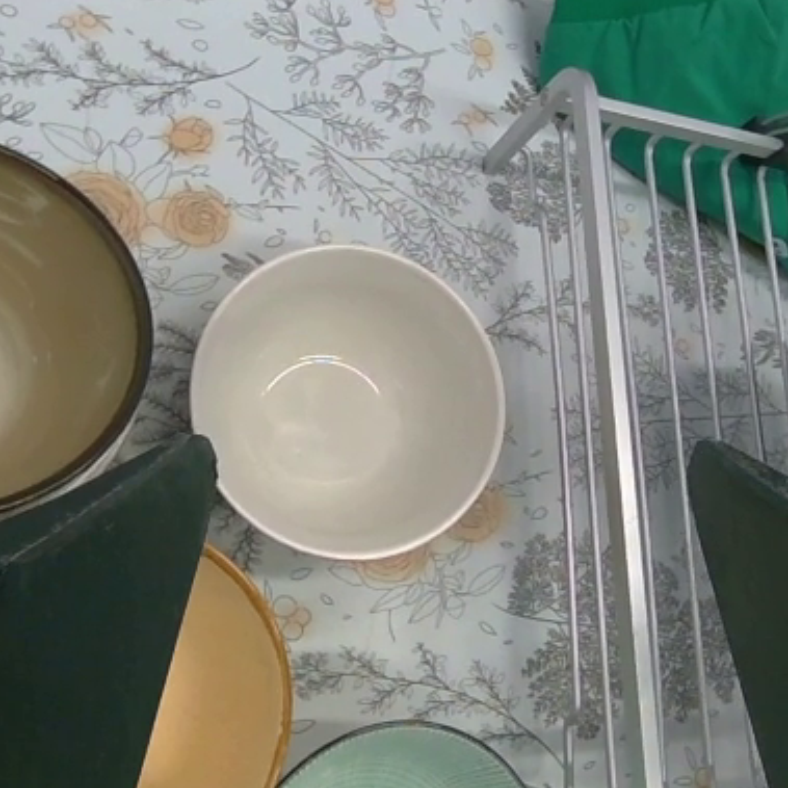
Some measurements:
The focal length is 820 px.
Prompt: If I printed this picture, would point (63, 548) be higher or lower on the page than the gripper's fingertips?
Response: Point (63, 548) is lower in the picture.

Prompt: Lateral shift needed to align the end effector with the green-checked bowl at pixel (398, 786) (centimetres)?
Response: Should be 2.0 centimetres to the left.

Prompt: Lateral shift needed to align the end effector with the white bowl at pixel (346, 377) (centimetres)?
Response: Should be 4.7 centimetres to the left.

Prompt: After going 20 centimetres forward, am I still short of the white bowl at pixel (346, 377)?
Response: No.

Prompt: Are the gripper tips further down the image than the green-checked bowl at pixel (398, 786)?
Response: No.

